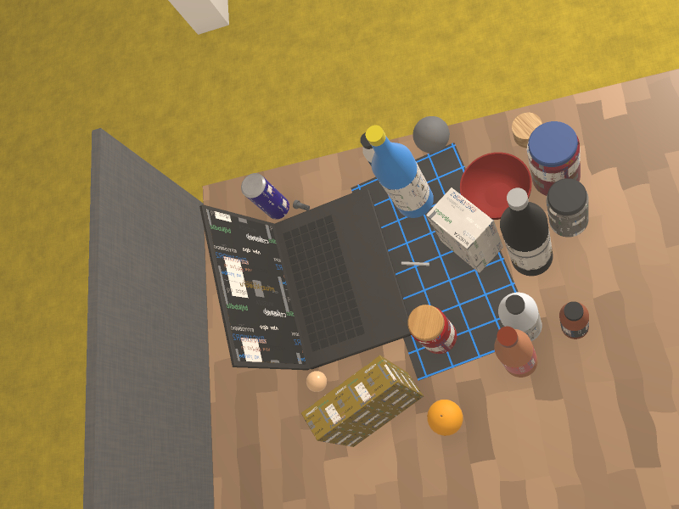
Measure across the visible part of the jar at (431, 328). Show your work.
True size: about 6.4 cm
Endpoints: (417, 341), (446, 317)
Size in pixels = sqrt((446 - 417)^2 + (341 - 317)^2) = 38 px
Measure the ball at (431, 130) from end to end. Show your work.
True size: about 6.9 cm
Endpoints: (431, 116), (431, 152)
Size in pixels = 152 - 116 = 36 px
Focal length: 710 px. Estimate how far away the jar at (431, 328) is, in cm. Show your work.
Depth = focal length * true size / size in pixels = 710 * 6.4 / 38 = 119.6 cm
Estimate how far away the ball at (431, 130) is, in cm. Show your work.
Depth = focal length * true size / size in pixels = 710 * 6.9 / 36 = 136.1 cm
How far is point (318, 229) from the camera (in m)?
1.472
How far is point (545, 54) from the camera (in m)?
2.442
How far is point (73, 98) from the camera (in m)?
3.088
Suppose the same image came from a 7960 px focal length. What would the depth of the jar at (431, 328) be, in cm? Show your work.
Depth = focal length * true size / size in pixels = 7960 * 6.4 / 38 = 1340.6 cm
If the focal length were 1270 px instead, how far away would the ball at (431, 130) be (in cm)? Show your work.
Depth = focal length * true size / size in pixels = 1270 * 6.9 / 36 = 243.4 cm
